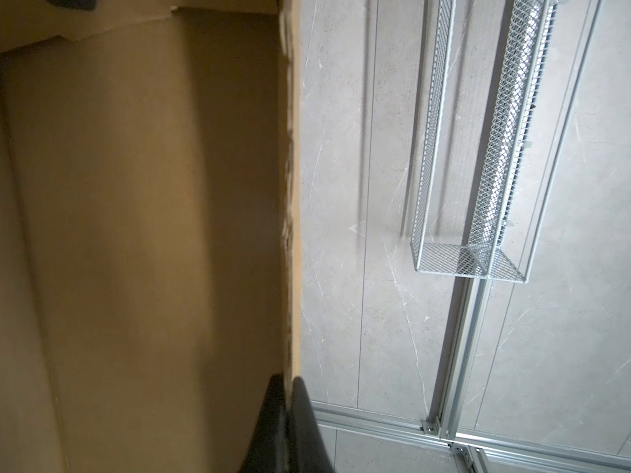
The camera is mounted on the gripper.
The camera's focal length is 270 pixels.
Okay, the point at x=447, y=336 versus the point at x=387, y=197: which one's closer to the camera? The point at x=387, y=197.
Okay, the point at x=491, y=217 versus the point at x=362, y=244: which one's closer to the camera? The point at x=491, y=217.
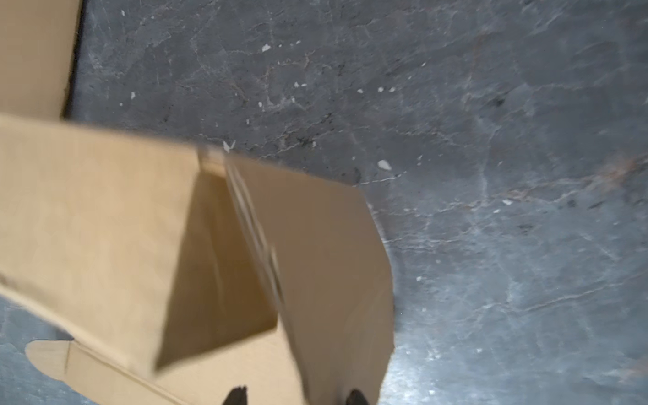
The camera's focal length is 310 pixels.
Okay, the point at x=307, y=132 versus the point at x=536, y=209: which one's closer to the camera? The point at x=536, y=209.
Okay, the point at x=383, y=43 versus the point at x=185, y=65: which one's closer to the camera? The point at x=383, y=43.
